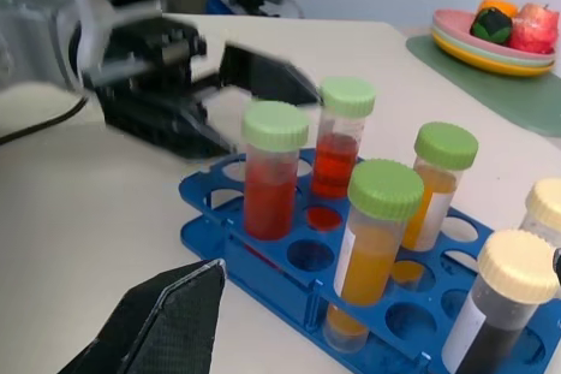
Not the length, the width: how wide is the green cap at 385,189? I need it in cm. About 3cm across.
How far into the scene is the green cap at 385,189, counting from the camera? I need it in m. Depth: 0.20m.
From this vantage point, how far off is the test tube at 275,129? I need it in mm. Roughly 228mm from the viewpoint.
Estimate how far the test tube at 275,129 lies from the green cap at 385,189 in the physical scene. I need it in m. Looks like 0.07m.
